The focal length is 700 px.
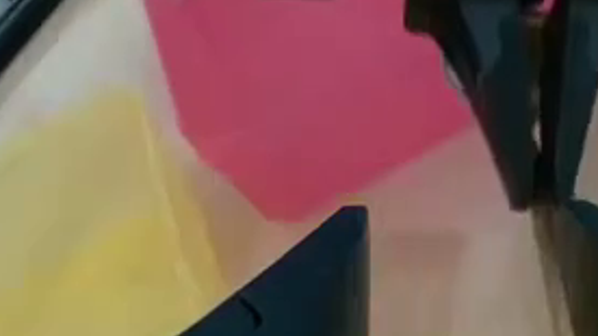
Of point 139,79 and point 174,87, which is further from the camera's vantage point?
point 139,79

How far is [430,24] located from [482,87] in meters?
0.042

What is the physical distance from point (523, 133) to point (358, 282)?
102 mm

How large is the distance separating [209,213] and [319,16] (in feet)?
0.469

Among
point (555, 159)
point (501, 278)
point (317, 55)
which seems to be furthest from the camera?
point (317, 55)

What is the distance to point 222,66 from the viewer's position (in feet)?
1.382

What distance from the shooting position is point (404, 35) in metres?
0.380

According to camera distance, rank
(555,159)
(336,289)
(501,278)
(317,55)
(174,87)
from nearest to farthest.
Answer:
(336,289) → (555,159) → (501,278) → (174,87) → (317,55)

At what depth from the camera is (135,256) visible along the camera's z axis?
0.346m

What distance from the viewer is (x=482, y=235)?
28.1cm

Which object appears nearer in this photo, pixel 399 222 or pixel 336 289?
pixel 336 289

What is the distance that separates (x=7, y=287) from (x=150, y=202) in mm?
77

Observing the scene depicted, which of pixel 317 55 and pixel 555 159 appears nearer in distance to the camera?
pixel 555 159

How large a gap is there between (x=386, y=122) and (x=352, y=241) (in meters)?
0.204

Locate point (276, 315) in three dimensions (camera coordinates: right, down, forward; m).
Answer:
(-0.002, 0.015, 0.072)

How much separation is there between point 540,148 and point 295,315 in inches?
5.04

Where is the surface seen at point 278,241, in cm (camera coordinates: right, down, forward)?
(-0.8, 3.2, 31.9)

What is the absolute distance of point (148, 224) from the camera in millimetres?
357

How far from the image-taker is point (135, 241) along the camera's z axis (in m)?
0.352

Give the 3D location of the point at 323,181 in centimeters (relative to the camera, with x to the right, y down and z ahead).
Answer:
(1.2, 0.5, 30.4)

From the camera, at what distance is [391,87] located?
0.910 feet

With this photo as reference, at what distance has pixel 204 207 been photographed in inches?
13.86

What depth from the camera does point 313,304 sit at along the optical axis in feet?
0.242
